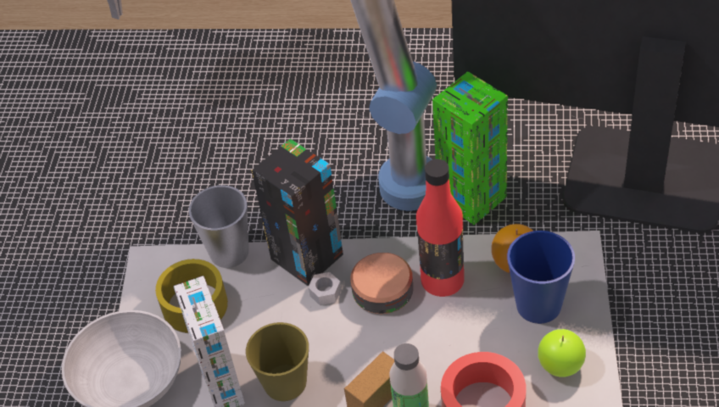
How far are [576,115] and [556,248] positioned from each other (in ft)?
1.123

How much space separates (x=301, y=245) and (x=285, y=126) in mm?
330

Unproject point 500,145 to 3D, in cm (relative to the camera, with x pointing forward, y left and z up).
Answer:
(173.8, -19.5, 8.0)

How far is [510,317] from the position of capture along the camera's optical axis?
66.79 inches

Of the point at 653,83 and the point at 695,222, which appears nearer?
the point at 653,83

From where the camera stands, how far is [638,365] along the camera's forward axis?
1.635 metres

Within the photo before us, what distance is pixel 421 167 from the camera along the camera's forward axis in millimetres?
1800

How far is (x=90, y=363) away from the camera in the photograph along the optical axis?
168.5 cm

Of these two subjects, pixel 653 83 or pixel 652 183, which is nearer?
pixel 653 83

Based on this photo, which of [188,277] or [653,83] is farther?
[188,277]

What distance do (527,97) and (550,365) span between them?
393 mm

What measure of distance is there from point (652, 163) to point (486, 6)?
0.332m

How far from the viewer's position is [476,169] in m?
1.722

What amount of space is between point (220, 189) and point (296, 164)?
163 mm

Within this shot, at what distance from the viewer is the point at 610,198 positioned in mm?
1806

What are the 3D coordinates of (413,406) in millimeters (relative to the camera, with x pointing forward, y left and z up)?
(1551, -66, -250)

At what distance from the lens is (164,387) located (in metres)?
1.607

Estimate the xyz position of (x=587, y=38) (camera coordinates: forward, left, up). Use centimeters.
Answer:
(165.9, -29.9, 21.7)

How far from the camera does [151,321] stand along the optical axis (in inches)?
66.59

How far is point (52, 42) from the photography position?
7.018 ft

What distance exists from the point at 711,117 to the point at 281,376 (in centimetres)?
67.6
